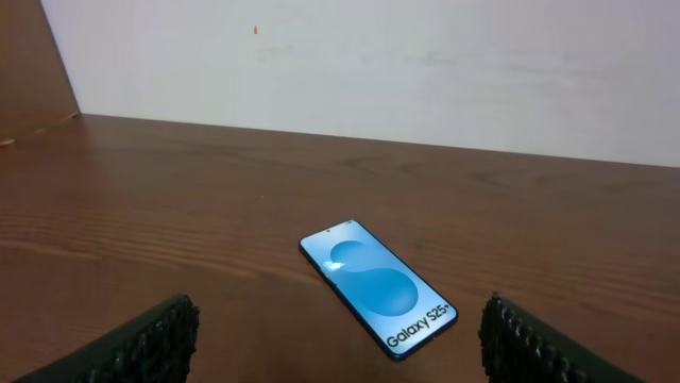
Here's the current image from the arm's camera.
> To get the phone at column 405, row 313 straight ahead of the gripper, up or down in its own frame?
In the gripper's own frame, pointing straight at the phone at column 405, row 313 requires the gripper to move down.
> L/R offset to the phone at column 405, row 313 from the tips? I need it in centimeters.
Compared with the fingertips, the phone at column 405, row 313 sits off to the side by 5.2 centimeters right.
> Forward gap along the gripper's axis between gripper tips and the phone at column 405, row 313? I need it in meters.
The forward offset of the phone at column 405, row 313 from the gripper's fingertips along the tool axis is 0.142 meters.
